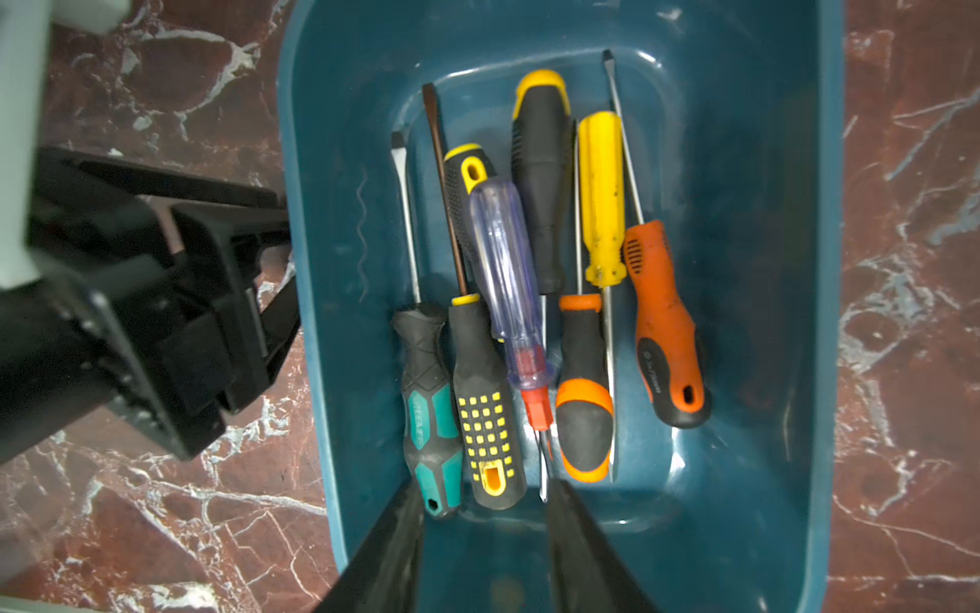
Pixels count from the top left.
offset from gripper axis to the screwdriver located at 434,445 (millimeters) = 23 to the left, 40 down
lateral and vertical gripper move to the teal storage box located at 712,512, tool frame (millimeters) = 99 to the right, 54 down
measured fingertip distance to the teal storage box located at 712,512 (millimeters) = 117
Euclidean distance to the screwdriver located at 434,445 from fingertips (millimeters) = 70
